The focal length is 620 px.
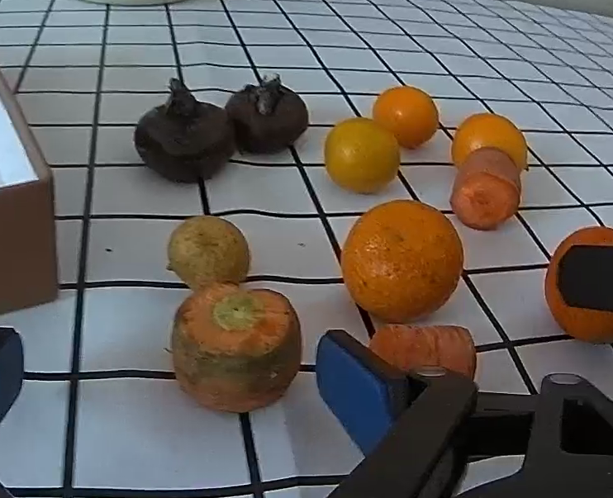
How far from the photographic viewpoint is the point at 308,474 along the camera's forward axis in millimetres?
152

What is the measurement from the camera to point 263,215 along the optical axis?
243 millimetres

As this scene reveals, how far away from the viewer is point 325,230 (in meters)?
0.242

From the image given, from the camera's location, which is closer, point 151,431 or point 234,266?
point 151,431

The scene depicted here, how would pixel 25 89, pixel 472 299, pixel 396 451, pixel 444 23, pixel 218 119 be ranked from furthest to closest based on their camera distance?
pixel 444 23, pixel 25 89, pixel 218 119, pixel 472 299, pixel 396 451

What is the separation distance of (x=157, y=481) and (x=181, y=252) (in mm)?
71

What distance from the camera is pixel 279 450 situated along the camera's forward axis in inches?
6.17

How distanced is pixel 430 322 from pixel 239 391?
7.8 cm

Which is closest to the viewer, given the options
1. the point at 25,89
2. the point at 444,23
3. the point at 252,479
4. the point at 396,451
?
the point at 396,451

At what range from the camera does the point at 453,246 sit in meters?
0.193

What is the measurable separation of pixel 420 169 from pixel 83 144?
159 mm

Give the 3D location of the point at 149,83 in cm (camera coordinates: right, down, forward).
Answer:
(-8.6, -9.2, 32.9)

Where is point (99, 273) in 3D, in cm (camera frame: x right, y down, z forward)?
(-6.9, 0.9, 20.0)

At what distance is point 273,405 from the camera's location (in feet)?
0.551

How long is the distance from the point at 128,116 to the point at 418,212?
169 mm

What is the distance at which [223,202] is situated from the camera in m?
0.246

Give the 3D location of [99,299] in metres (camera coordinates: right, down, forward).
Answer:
(-0.066, 0.017, 0.190)

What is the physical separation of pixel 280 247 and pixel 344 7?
0.348 m

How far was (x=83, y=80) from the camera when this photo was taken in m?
0.323

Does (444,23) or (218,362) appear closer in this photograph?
(218,362)

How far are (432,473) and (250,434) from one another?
0.294 ft

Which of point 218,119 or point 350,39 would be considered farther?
point 350,39

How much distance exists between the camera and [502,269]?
23.8cm
